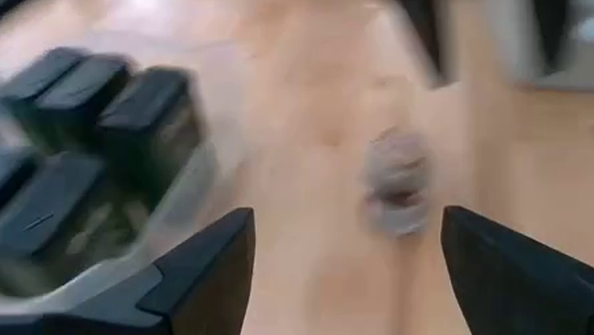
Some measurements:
Which has the larger depth value, pixel (325, 203) or pixel (505, 296)?
(A) pixel (505, 296)
(B) pixel (325, 203)
B
Now find how far pixel (250, 14) is from pixel (369, 178).
(A) 6.8 centimetres
(B) 14.4 centimetres
(C) 30.7 centimetres
C
Range to pixel (510, 32)?
(A) 19.4 centimetres
(B) 10.6 centimetres
(C) 35.4 centimetres
C
How far away from the viewer does pixel (250, 14) sit?
(A) 97.1 centimetres
(B) 13.1 centimetres
(C) 25.6 centimetres
(D) 49.8 centimetres
D
Checking: how far is pixel (369, 178) from my camera right now?
(A) 60.0 centimetres
(B) 5.7 centimetres
(C) 12.5 centimetres
(D) 27.4 centimetres
D
Find the distance between pixel (510, 32) and pixel (590, 239).
(A) 18.2 centimetres
(B) 33.4 centimetres
(C) 9.9 centimetres
(D) 5.4 centimetres
A
